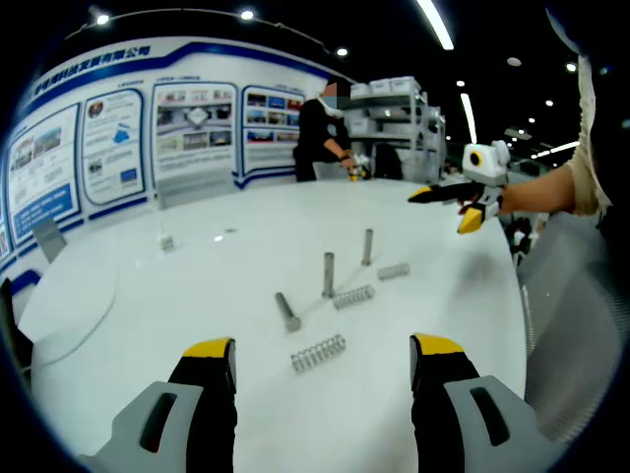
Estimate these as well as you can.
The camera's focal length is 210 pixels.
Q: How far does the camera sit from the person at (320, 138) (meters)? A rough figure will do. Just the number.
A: 1.43
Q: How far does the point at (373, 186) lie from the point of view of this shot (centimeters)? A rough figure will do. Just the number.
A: 123
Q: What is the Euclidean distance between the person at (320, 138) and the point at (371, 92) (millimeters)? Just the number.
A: 1550
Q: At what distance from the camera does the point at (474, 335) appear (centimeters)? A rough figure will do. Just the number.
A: 17
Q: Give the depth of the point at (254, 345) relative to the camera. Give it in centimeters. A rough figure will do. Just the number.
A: 18
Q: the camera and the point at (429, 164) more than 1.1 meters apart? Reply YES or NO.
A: YES
